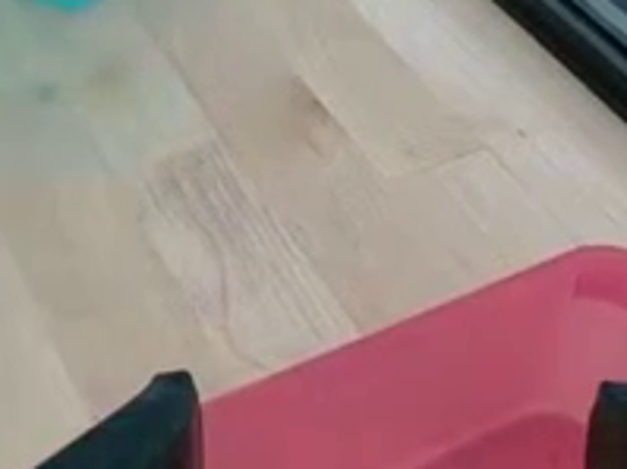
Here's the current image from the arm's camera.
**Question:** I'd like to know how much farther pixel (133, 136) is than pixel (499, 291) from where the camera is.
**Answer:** 5.0 inches farther.

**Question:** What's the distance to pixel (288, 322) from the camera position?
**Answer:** The depth is 13.5 inches.

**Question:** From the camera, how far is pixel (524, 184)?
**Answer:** It's roughly 15.7 inches from the lens.

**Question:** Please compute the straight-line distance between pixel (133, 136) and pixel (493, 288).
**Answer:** Around 7.2 inches, point to point.

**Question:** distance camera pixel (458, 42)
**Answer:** It's roughly 18.1 inches from the lens.

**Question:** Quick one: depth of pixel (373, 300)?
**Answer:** Roughly 13.9 inches from the viewpoint.

